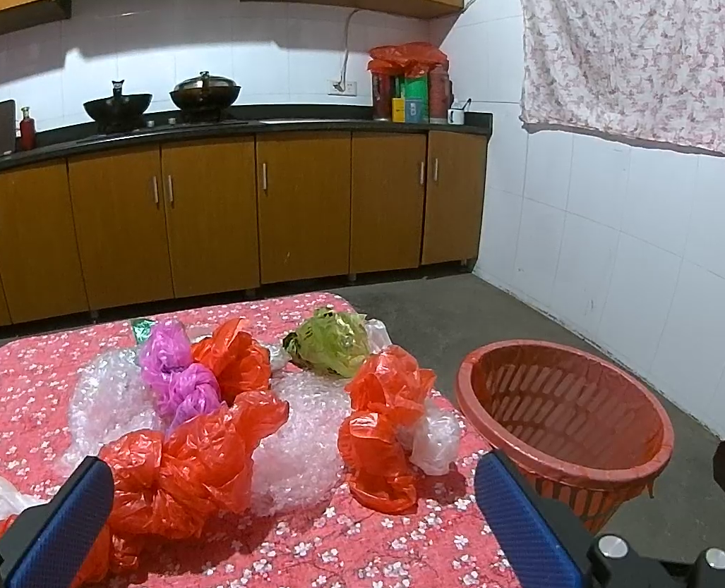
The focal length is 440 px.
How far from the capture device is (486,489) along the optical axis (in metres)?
0.10

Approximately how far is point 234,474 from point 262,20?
2.29 m

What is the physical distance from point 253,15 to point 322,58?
43.4 cm

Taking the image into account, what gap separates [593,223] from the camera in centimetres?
155.1

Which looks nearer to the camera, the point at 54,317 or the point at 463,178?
the point at 54,317

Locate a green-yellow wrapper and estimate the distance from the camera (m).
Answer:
(329, 339), 0.426 m

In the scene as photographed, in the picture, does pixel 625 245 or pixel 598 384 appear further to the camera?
pixel 625 245

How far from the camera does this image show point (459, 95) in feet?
7.10

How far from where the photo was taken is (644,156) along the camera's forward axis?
1269 mm

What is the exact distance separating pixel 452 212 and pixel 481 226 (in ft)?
0.70

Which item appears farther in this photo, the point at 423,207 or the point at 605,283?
the point at 423,207

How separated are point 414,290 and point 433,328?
14.78 inches

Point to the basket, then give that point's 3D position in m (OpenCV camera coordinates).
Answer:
[565,409], at (0.299, 0.158, 0.567)

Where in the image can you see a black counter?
(154, 135)

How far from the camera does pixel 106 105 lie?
1.43 m

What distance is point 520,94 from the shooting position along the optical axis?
1774 millimetres

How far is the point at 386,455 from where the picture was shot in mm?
298

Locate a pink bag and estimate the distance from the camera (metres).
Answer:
[176, 371], 0.343 metres

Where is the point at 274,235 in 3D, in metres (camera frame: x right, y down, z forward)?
(-0.360, -0.246, 1.787)

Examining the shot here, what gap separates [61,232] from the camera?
1389 mm

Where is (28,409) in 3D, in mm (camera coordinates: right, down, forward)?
(-357, 120, 356)
